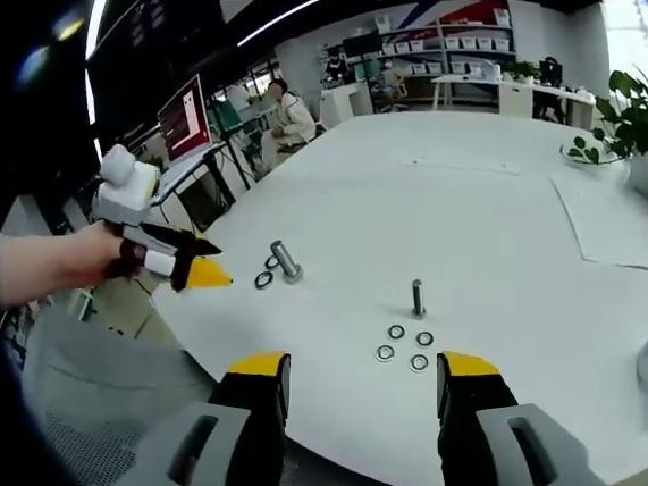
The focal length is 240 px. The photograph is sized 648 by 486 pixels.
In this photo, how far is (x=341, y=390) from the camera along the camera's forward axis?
0.216m

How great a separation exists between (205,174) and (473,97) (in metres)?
4.764

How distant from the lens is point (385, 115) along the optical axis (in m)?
1.010

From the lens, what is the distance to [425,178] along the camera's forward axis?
465 millimetres

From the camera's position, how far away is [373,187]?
0.496 m

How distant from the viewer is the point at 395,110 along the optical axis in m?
3.853

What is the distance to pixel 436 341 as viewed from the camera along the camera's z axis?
0.720 ft

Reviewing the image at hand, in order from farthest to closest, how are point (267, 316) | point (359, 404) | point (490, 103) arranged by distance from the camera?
point (490, 103), point (267, 316), point (359, 404)

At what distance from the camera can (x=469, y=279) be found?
0.259 metres

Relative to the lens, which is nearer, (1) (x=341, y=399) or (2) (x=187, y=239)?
(1) (x=341, y=399)

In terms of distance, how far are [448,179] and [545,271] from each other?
28.3 cm

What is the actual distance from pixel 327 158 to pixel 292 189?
18.3 centimetres

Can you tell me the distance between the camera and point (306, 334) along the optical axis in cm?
28.4

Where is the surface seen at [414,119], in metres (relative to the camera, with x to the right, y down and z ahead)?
(0.358, -0.514, 0.844)

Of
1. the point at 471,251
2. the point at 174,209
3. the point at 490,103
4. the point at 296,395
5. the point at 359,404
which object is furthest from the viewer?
the point at 490,103

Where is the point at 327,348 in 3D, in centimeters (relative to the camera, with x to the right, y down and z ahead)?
(0.2, 12.2, 26.0)

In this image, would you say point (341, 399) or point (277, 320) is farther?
point (277, 320)

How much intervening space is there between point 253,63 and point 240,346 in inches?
247.62

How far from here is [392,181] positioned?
0.496 meters

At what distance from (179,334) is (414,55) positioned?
18.778 ft

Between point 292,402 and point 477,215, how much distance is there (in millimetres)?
384

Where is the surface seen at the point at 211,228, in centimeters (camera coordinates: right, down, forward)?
(-31.8, -4.1, 62.3)

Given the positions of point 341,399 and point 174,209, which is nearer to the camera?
point 341,399
